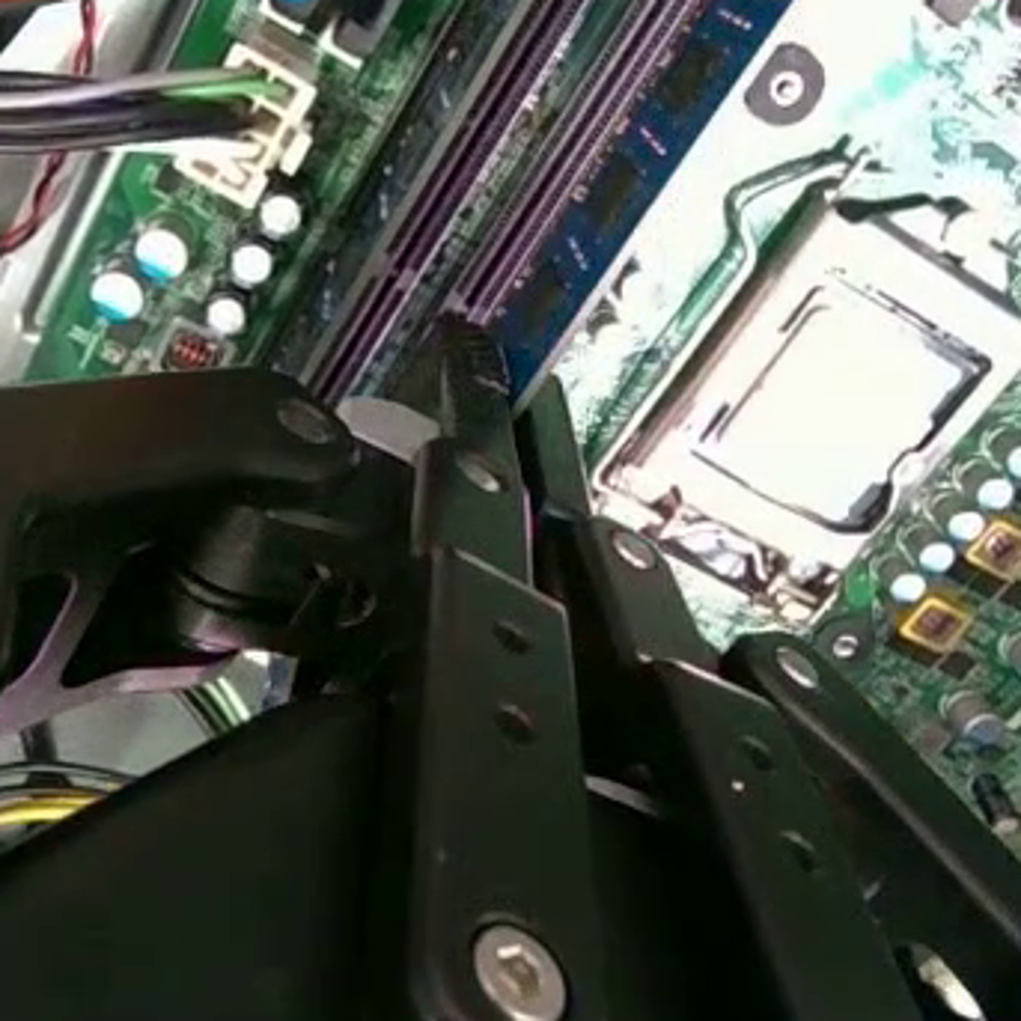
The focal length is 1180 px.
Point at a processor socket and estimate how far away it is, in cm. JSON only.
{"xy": [861, 349], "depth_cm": 18.9}
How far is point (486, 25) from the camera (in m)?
0.158
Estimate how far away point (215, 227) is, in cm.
17.9
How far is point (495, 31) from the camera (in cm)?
15.8
